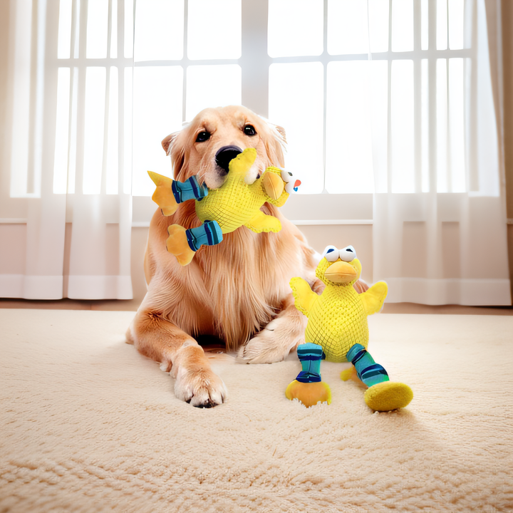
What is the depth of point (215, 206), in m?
0.830
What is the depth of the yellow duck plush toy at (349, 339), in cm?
81.1
